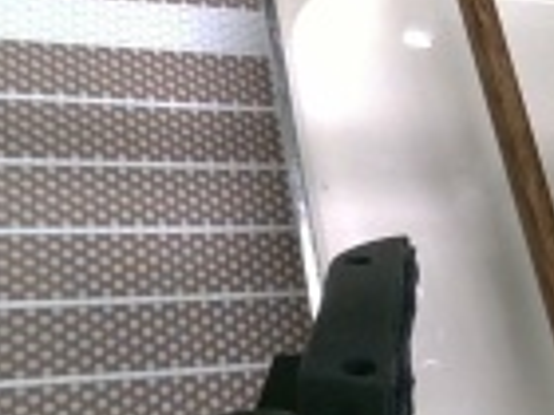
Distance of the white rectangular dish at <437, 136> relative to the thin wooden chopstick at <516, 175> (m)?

That's roughly 0.028 m.

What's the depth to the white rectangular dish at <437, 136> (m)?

Around 0.170 m.

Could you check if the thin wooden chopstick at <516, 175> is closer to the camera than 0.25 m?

yes

